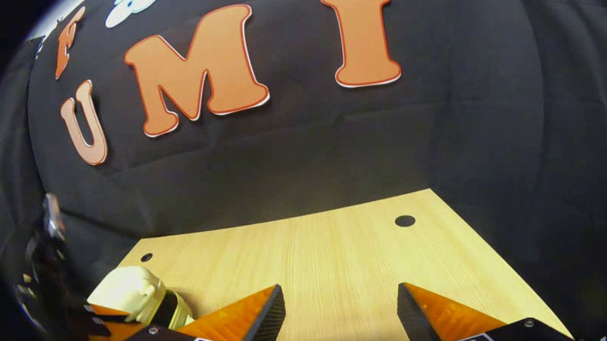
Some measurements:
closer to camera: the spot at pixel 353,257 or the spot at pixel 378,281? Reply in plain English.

Looks like the spot at pixel 378,281.

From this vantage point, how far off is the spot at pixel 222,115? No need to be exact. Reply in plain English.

548 mm, roughly.

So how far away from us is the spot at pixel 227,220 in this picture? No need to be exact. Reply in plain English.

Roughly 714 mm.

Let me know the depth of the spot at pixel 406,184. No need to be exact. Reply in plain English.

That's 654 mm.

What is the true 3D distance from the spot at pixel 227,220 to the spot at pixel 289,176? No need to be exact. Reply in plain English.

Best guess: 266 mm.

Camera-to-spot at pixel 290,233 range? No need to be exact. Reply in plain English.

The spot at pixel 290,233 sits about 628 mm away.

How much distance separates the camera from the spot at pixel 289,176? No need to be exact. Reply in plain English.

The depth is 637 mm.

